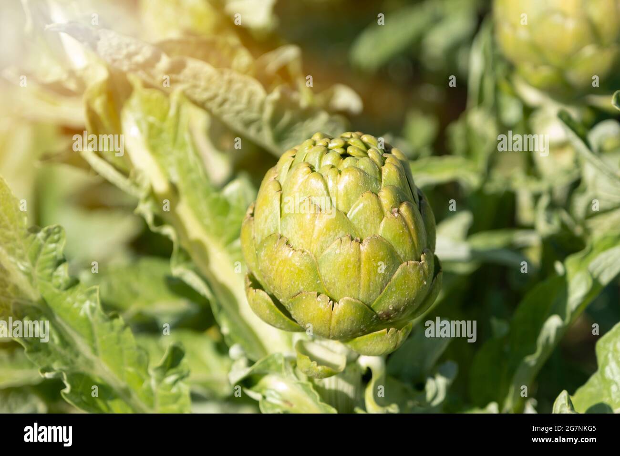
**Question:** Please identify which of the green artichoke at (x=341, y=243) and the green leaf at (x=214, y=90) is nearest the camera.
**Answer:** The green artichoke

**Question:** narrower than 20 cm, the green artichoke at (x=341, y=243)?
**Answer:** Yes

